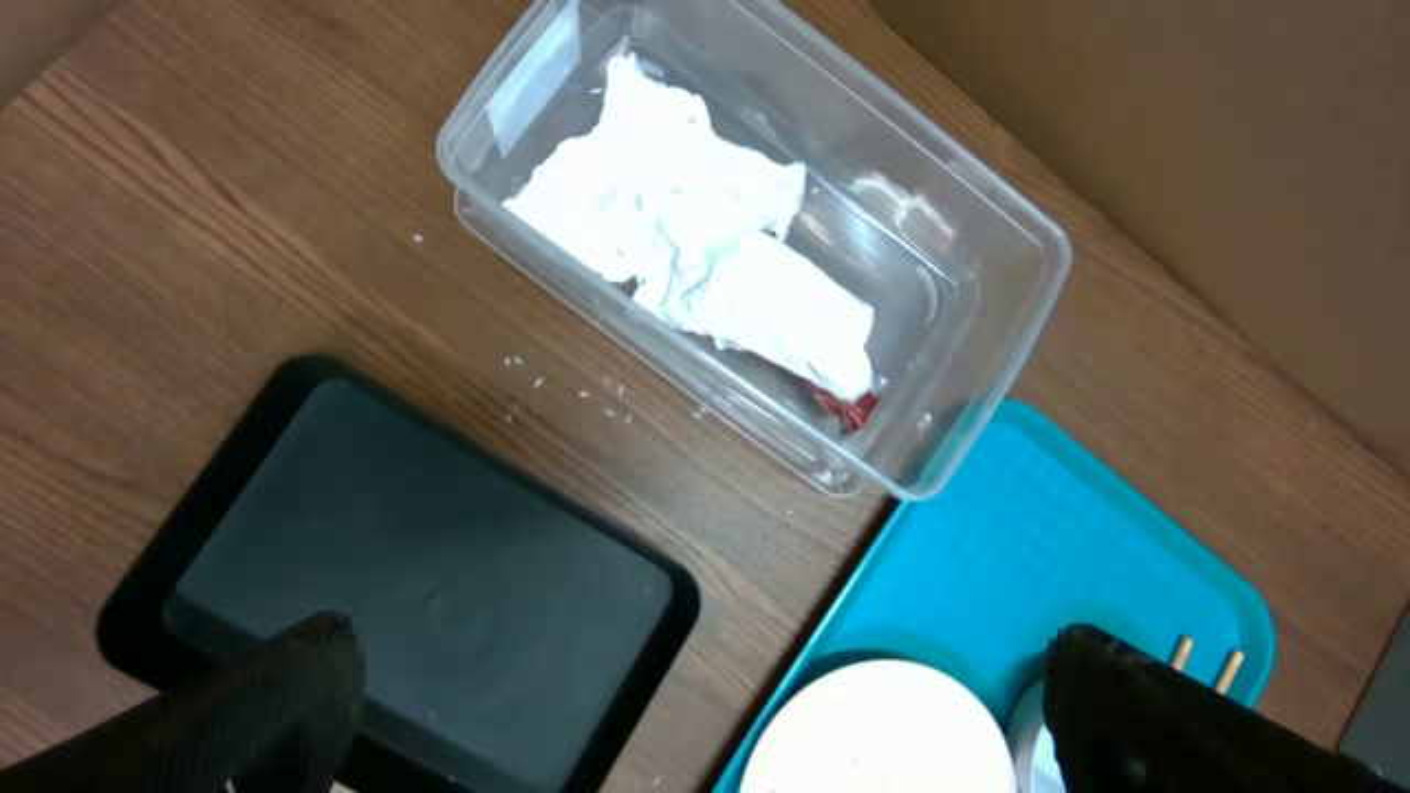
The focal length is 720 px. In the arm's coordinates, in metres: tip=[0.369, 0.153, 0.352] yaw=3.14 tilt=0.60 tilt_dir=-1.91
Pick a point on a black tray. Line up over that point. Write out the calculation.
Black tray: at (349, 514)
Going straight down, the gripper lands at: (578, 510)
Offset right in the picture ~ -0.132 m
Offset up in the picture ~ -0.003 m
Picture right, in the arm's axes = (cos(yaw), sin(yaw)) = (cos(3.14), sin(3.14)) = (-1.000, 0.002)
Picture up, in the arm's axes = (-sin(yaw), cos(yaw)) = (-0.002, -1.000)
Move = offset right * picture right + offset up * picture up = -0.132 * (-1.000, 0.002) + (-0.003) * (-0.002, -1.000) = (0.132, 0.003) m
Goal = tip + move = (0.369, 0.153) + (0.132, 0.003) = (0.501, 0.156) m
Length of the move = sqrt(0.132**2 + 0.003**2) = 0.132 m
Already lined up (within 0.02 m)? 0.132 >= 0.02, so no
